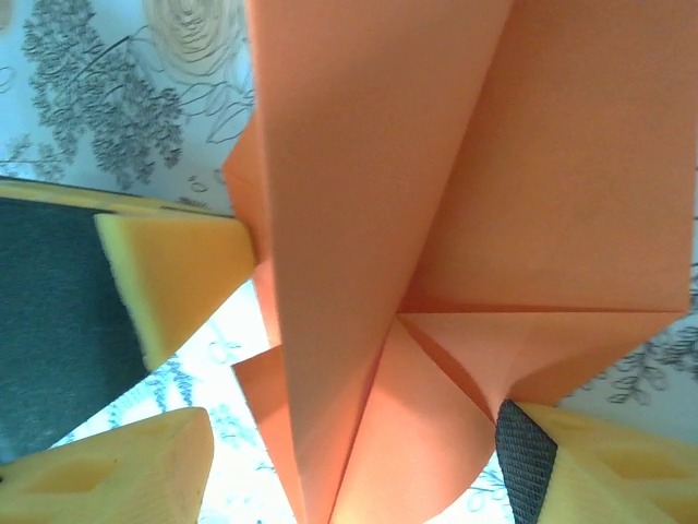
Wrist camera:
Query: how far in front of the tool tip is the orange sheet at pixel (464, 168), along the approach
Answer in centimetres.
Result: 1.7
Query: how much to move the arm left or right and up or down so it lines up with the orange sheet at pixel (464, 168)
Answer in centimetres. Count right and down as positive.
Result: [2.2, -5.2]
